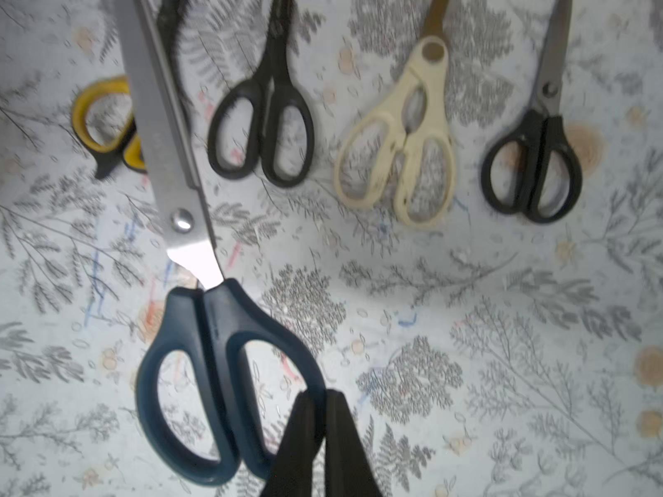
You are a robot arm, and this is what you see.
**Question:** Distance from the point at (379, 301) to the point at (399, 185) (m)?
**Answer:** Roughly 0.077 meters

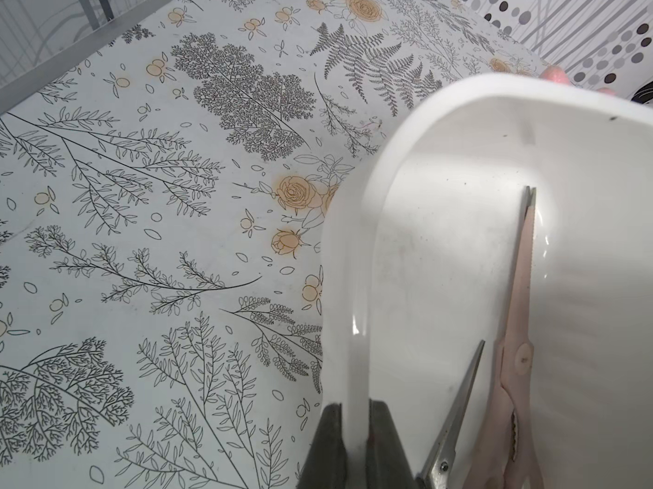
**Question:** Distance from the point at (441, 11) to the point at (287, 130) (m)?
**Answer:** Roughly 0.268 meters

